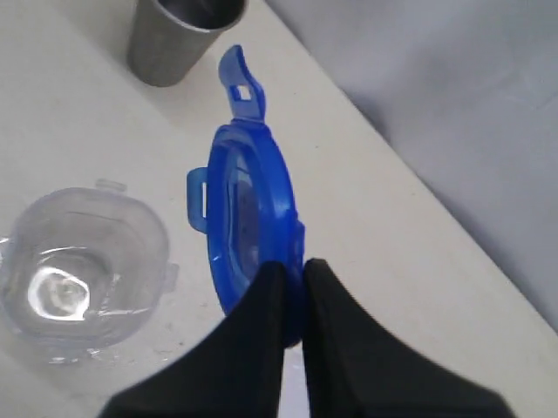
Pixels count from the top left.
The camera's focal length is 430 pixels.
Operator: Depth-wise, which is further back, pixel (x=332, y=190) or pixel (x=30, y=91)?
Robot: Pixel (x=332, y=190)
Operator: Depth-wise, which is further back, pixel (x=71, y=139) or pixel (x=296, y=131)?
Robot: Pixel (x=296, y=131)
Operator: Depth-wise, which is further back, pixel (x=390, y=278) or pixel (x=61, y=74)?
Robot: Pixel (x=390, y=278)
Operator: Checking: how far is pixel (x=173, y=62) from my camera right now? Say it as you would aloud.
Robot: Three hundred eighty-one millimetres
